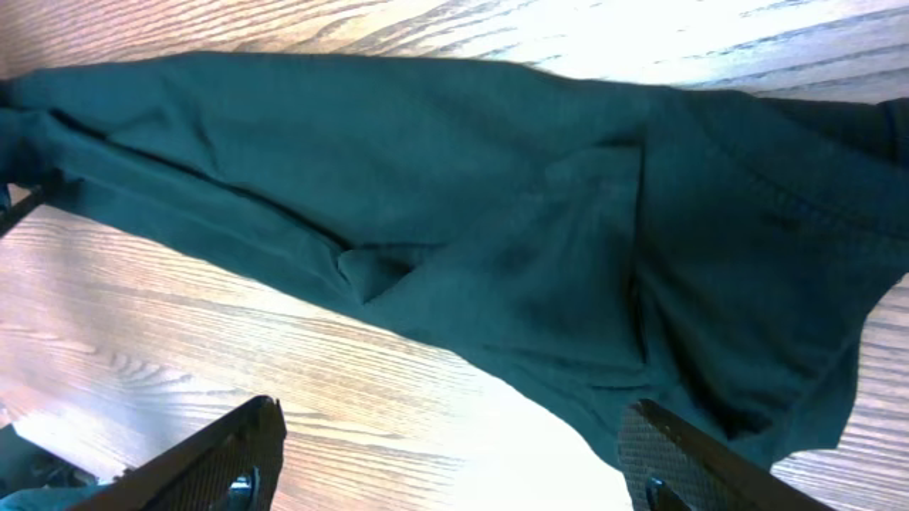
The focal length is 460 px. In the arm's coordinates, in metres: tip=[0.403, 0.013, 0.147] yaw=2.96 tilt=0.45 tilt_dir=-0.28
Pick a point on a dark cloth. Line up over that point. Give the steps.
Dark cloth: pixel (629, 239)
Going straight down, the gripper lands at: (576, 239)
Error right in the image ≈ 0.021 m
Error up in the image ≈ 0.002 m
Image right, in the arm's axes = (cos(yaw), sin(yaw)) = (cos(2.96), sin(2.96)) = (-0.984, 0.181)
Image up, in the arm's axes = (-sin(yaw), cos(yaw)) = (-0.181, -0.984)
Move = error right * image right + error up * image up = 0.021 * (-0.984, 0.181) + 0.002 * (-0.181, -0.984) = (-0.021, 0.002) m
Target = tip + move = (0.403, 0.013) + (-0.021, 0.002) = (0.382, 0.015) m
Length of the move = sqrt((-0.021)^2 + 0.002^2) = 0.021 m
Lined up already (within 0.02 m)? 0.021 >= 0.02, so no
